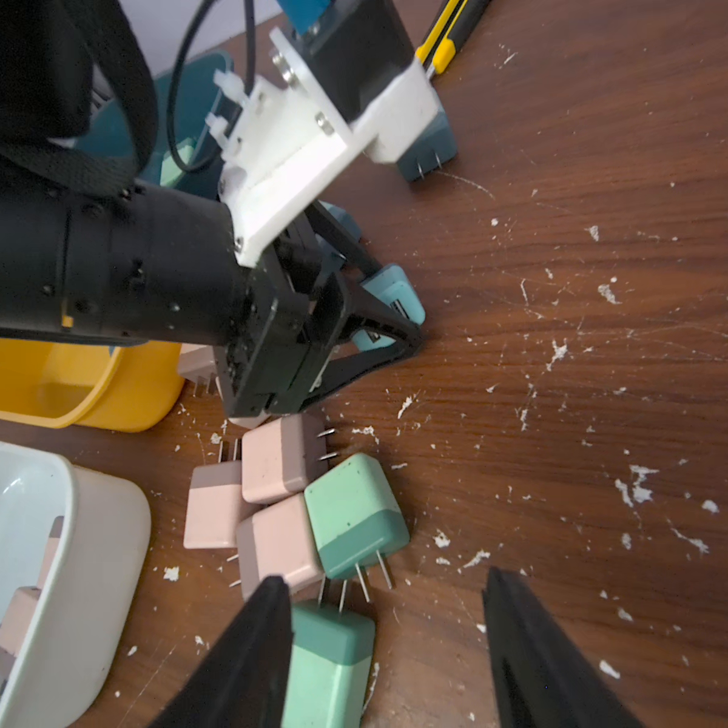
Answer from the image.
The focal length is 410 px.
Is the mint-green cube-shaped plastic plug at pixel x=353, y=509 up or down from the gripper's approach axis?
down

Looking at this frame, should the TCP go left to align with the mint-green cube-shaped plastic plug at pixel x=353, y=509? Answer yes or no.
yes

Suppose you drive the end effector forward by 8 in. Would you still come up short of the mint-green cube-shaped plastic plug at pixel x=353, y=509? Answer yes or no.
no

